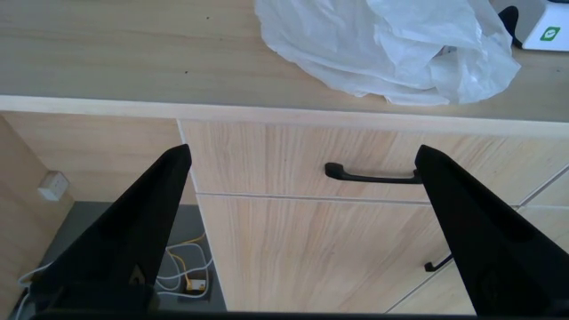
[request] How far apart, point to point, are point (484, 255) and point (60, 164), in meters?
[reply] 1.338 m
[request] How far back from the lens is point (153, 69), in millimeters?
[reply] 320 mm
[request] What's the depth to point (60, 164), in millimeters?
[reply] 1080 mm
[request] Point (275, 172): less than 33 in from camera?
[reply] yes
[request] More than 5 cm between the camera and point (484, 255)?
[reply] yes
